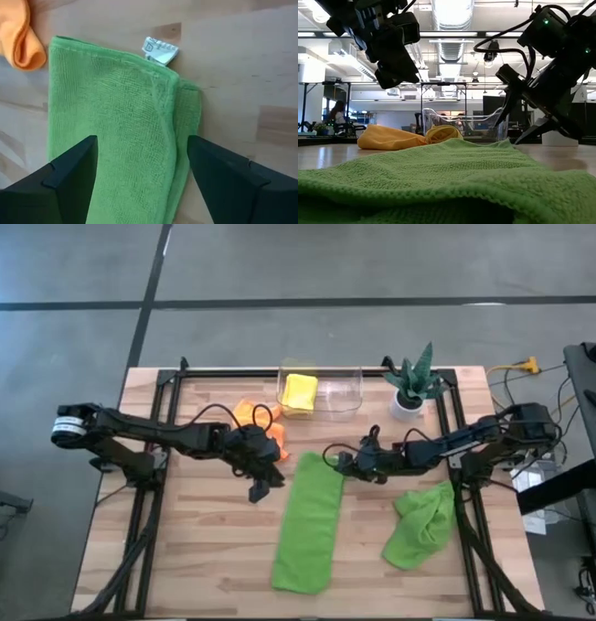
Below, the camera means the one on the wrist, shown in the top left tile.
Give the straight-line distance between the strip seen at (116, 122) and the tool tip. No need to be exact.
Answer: Roughly 2 inches.
